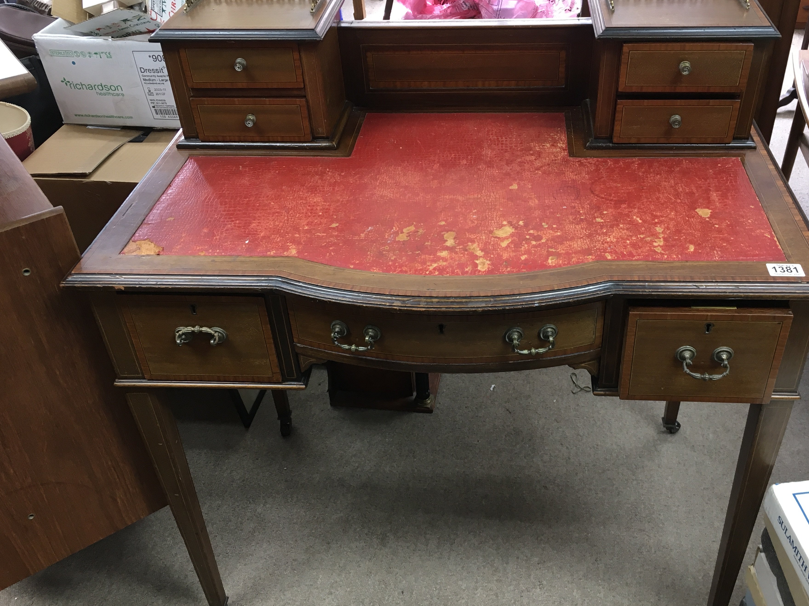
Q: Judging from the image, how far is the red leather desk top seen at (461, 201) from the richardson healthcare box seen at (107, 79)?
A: Around 0.98 meters.
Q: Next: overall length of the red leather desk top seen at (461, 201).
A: Around 0.84 meters.
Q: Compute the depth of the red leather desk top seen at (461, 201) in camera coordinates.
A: Around 1.47 meters.
